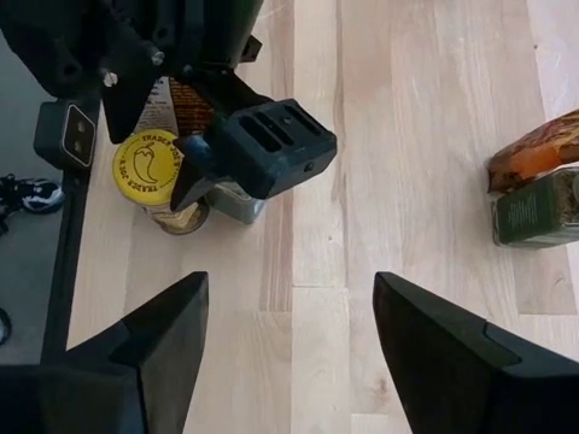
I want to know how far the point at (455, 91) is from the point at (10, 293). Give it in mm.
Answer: 1228
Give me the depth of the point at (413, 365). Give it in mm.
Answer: 87
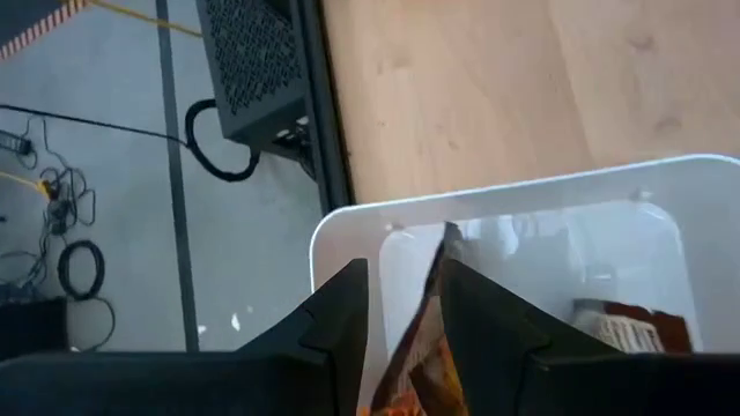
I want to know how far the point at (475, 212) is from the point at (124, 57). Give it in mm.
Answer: 2127
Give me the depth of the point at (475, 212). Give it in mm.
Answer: 225
